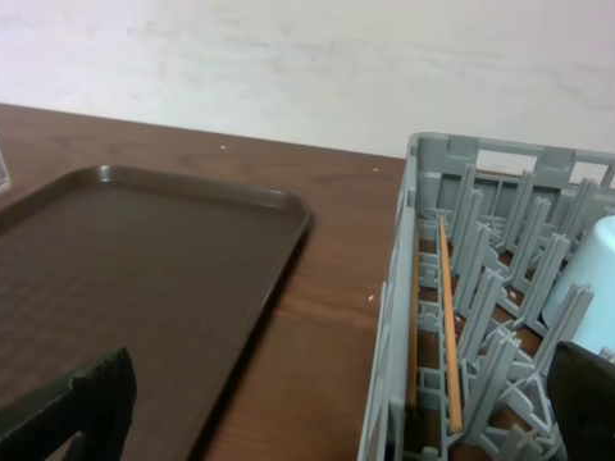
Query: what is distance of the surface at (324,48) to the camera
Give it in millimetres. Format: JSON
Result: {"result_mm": 554}
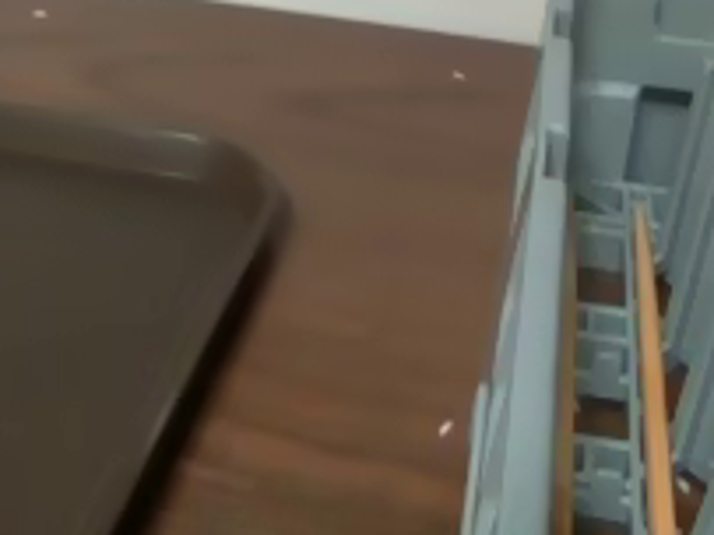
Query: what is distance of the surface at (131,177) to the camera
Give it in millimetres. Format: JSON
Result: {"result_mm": 476}
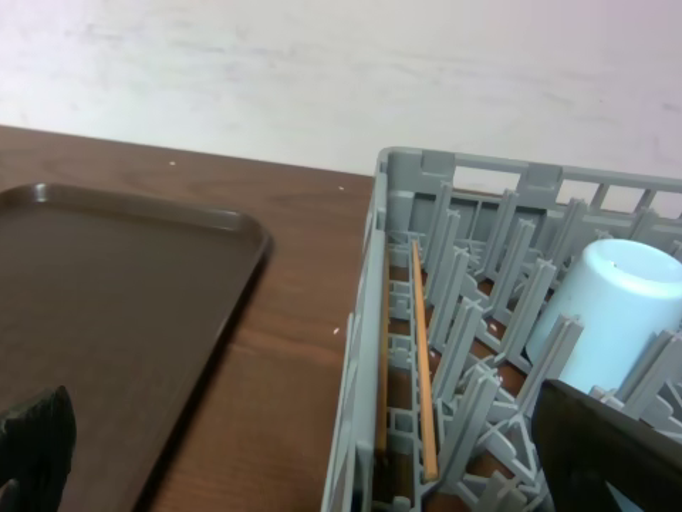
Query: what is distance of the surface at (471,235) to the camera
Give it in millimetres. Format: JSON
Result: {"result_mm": 470}
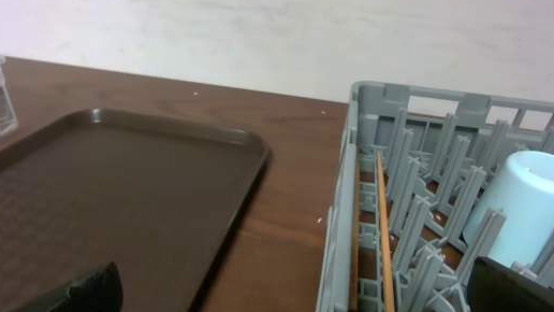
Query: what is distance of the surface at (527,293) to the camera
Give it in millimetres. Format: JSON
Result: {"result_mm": 72}
